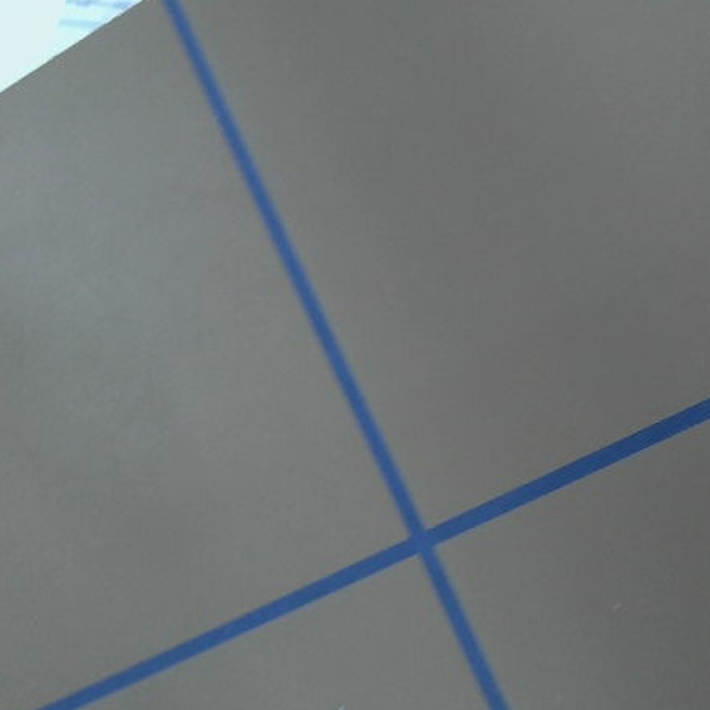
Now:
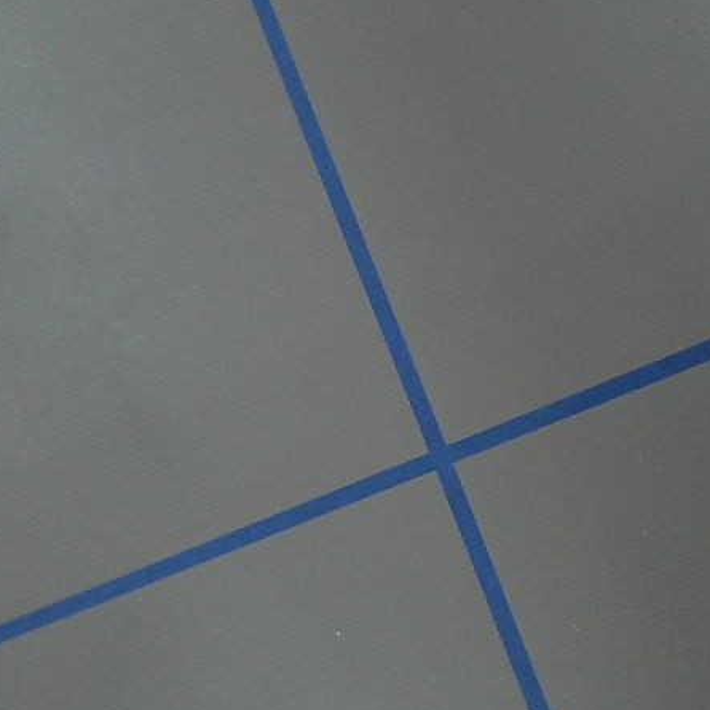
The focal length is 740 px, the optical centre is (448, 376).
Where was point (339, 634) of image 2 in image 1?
[338, 708]
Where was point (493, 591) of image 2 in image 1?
[477, 664]
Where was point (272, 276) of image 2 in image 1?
[258, 381]
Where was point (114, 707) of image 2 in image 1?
out of view
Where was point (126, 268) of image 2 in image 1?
[129, 381]
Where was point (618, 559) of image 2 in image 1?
[592, 630]
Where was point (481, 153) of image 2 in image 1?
[440, 256]
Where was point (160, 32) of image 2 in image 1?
[145, 163]
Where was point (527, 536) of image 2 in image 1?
[505, 612]
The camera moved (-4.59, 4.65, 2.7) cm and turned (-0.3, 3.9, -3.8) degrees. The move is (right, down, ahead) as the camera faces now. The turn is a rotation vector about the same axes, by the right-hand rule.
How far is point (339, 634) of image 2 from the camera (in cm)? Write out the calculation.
In image 1: (338, 708)
Lens distortion: small
Without the rotation = (338, 708) rotated by (0.3, -3.9, 3.8) degrees = (264, 698)
Parallax in x = 264 - 339 = -75 px
Pixels from centre = 264 - 448 = -184 px
Depth = (focal length * move right - pixels from centre * move ahead) / parallax = (740 * (-4.59) - (-184) * 2.7) / (-75) = (-3396.6 - (-496.8)) / (-75) = -2899.8 / (-75) = 38.7 cm
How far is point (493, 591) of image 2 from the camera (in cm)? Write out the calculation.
In image 1: (477, 664)
Lens distortion: small
Without the rotation = (477, 664) rotated by (0.3, -3.9, 3.8) degrees = (408, 659)
Parallax in x = 408 - 493 = -85 px
Pixels from centre = 408 - 448 = -40 px
Depth = (focal length * move right - pixels from centre * move ahead) / parallax = (740 * (-4.59) - (-40) * 2.7) / (-85) = (-3396.6 - (-108)) / (-85) = -3288.6 / (-85) = 38.7 cm
